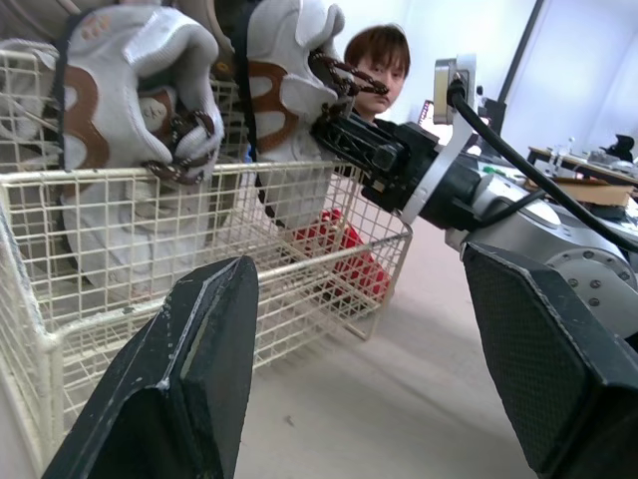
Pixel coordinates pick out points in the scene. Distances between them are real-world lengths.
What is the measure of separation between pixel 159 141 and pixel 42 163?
8.3 cm

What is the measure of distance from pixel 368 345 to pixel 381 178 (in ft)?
0.468

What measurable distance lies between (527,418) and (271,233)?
1.167 ft

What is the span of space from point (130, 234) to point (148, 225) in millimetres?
11

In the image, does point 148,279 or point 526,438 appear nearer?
point 526,438

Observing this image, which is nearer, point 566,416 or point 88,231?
point 566,416

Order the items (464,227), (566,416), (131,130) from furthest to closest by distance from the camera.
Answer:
(464,227) → (131,130) → (566,416)

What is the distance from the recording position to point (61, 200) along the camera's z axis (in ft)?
0.642

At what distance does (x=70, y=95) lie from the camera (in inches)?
7.26

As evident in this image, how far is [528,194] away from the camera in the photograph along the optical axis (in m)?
0.246

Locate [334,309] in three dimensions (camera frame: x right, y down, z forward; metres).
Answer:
(0.010, 0.062, 0.362)

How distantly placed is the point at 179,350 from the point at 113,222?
0.590 ft

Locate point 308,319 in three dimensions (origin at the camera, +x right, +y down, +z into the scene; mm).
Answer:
(-13, 67, 339)

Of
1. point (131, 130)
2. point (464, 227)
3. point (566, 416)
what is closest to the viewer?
point (566, 416)

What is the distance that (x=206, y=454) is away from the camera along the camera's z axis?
0.063 metres

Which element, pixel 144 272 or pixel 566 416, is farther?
pixel 144 272

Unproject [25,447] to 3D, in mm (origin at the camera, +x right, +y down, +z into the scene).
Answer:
(-145, 100, 191)

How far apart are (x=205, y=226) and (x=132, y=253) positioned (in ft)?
0.155

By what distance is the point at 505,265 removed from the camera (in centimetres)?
8.0

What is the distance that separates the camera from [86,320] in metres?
0.152

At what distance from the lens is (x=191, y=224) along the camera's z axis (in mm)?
245

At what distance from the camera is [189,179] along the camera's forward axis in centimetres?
21.4

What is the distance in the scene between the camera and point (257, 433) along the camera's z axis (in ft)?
0.753
